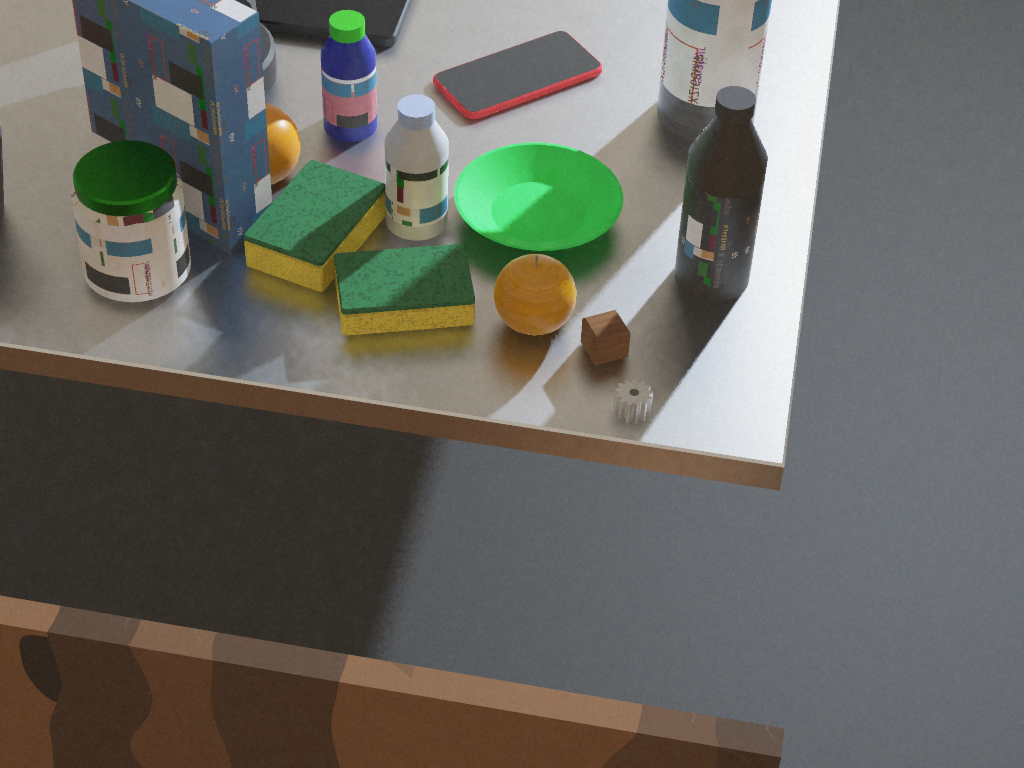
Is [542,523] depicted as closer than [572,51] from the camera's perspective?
No

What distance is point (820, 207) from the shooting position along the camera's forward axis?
3.052m

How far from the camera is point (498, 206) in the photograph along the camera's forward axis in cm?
167.3

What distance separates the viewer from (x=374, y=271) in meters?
1.572

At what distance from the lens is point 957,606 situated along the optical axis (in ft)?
8.208

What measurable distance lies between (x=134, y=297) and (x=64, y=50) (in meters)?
0.361

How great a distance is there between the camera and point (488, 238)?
1.649m

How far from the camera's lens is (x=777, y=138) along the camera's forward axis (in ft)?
5.765

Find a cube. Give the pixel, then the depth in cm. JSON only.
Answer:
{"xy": [605, 337], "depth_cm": 152.8}

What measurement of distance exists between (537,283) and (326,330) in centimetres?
17.4

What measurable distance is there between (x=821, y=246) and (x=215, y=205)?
156.0cm

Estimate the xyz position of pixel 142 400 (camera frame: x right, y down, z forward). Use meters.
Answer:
(-0.506, 0.023, 2.714)

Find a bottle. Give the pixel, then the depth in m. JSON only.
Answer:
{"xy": [416, 171], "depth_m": 1.593}

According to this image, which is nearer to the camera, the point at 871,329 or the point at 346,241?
the point at 346,241

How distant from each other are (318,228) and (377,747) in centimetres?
55.2

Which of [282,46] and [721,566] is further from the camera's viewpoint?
[721,566]

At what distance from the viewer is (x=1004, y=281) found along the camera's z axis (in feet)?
9.656

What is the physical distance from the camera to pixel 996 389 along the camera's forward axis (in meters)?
2.781

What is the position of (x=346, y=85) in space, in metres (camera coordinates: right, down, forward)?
(-0.141, -0.255, 1.692)
